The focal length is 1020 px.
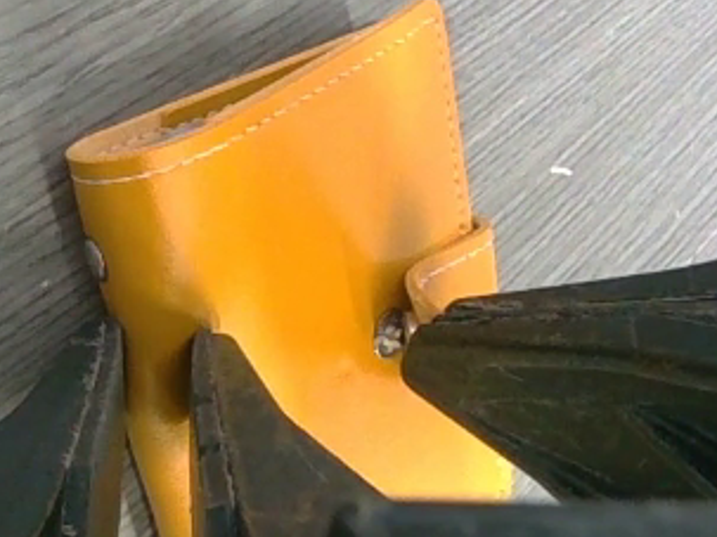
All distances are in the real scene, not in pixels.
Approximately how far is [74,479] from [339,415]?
3.39 inches

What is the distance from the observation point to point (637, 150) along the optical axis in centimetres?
27.8

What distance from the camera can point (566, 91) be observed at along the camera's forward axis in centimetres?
24.3

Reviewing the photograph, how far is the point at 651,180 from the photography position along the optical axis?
289 millimetres

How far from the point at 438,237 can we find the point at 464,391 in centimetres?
3.0

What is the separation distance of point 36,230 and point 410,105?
0.212 ft

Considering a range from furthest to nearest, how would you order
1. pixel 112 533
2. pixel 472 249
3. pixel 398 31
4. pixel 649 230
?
pixel 649 230
pixel 472 249
pixel 398 31
pixel 112 533

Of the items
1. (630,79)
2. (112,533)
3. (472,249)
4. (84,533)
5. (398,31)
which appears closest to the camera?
(84,533)

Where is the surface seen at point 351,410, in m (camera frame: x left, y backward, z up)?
(0.002, -0.173, -0.023)

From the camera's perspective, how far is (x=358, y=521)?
0.119 feet

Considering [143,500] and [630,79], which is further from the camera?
[630,79]

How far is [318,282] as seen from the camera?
6.27 inches

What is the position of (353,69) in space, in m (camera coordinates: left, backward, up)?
(0.001, -0.154, 0.030)

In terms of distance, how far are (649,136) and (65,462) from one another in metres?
0.222

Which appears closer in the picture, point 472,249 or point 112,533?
point 112,533

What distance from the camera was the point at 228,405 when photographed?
0.110 metres

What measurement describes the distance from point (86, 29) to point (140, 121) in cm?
1.6

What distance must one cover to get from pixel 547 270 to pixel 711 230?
3.71 inches

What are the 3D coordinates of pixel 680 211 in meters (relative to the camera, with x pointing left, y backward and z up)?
(-0.088, -0.307, 0.016)

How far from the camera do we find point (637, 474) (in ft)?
0.501

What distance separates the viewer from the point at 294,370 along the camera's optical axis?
15.9cm

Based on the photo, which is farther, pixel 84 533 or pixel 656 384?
pixel 656 384

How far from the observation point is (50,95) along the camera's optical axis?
133mm
